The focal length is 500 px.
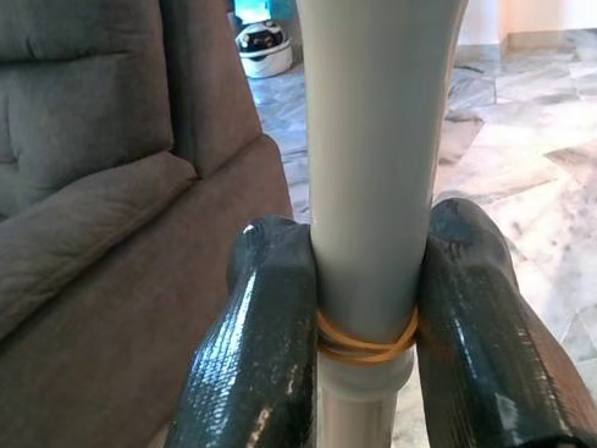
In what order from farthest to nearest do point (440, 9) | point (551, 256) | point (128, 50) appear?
point (551, 256)
point (128, 50)
point (440, 9)

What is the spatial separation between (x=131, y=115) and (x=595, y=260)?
3.361 feet

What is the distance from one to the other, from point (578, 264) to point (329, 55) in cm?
122.5

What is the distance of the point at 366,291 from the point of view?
82 mm

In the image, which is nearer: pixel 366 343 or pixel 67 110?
pixel 366 343

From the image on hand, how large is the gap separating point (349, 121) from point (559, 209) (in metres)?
1.39

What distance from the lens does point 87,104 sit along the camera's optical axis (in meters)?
0.81

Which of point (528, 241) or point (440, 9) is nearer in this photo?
point (440, 9)

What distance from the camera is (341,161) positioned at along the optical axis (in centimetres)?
7.2

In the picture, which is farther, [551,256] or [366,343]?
[551,256]

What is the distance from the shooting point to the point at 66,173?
0.86m

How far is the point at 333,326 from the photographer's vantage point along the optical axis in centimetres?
8.9

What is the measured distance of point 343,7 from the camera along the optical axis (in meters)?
0.06

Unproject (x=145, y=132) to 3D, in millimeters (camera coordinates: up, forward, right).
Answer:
(153, 838, -252)

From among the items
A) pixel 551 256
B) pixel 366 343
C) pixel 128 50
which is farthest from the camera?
pixel 551 256

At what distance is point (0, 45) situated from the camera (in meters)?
0.88

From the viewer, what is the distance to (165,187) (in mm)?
835

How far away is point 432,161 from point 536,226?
1311 mm

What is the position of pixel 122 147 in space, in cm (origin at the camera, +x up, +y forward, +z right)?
(12.7, 83.1, -28.7)

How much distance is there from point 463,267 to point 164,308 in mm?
829

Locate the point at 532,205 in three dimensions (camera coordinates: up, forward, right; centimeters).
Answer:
(5.0, 131.9, 63.9)

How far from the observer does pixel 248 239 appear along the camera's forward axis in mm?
95

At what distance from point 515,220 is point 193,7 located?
3.105 ft
